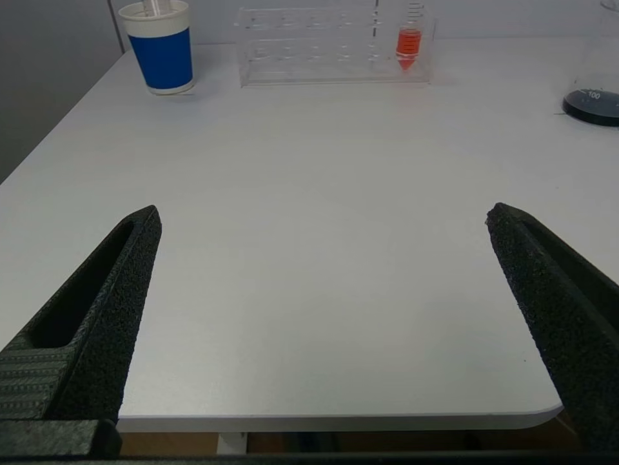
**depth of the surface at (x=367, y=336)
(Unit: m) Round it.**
0.24 m

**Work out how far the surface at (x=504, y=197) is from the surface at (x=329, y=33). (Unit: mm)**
351 mm

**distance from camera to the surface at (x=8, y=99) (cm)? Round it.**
77 cm

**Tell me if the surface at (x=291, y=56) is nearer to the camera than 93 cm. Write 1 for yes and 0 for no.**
1

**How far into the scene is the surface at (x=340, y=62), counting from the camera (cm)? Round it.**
53 cm

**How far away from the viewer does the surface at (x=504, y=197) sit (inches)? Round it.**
13 in

